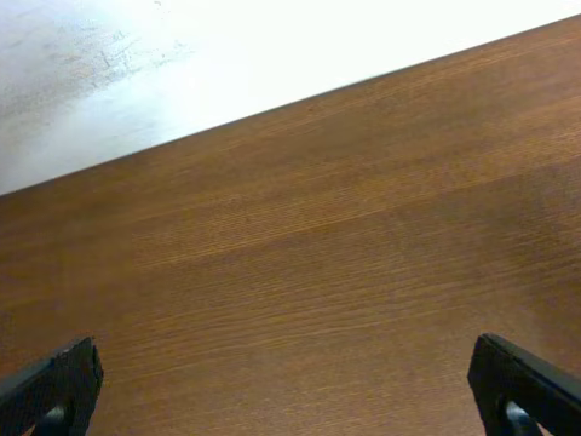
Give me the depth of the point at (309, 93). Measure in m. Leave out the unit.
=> 0.438
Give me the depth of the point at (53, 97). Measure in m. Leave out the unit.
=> 0.367
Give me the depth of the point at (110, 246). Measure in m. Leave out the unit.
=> 0.446
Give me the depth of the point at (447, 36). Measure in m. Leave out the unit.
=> 0.396
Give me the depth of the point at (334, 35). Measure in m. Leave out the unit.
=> 0.363
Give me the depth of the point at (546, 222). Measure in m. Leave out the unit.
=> 0.355
